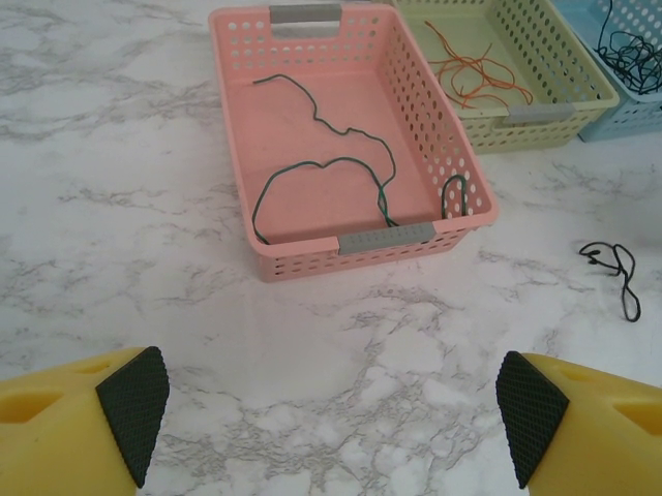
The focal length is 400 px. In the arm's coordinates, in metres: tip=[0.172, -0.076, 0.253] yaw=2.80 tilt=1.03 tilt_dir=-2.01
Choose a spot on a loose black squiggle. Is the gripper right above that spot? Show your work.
Loose black squiggle: pixel (612, 267)
Where the gripper would land: (284, 442)
Error right in the image ~ 0.337 m
Error up in the image ~ 0.174 m
Image right, in the arm's axes = (cos(yaw), sin(yaw)) = (cos(2.80), sin(2.80)) = (-0.942, 0.335)
Image up, in the arm's axes = (-sin(yaw), cos(yaw)) = (-0.335, -0.942)
Move = error right * image right + error up * image up = 0.337 * (-0.942, 0.335) + 0.174 * (-0.335, -0.942) = (-0.376, -0.051) m
Goal = tip + move = (0.172, -0.076) + (-0.376, -0.051) = (-0.204, -0.127) m
Distance to move = sqrt((-0.376)**2 + (-0.051)**2) = 0.379 m
Lined up (within 0.02 m)? 0.379 >= 0.02, so no
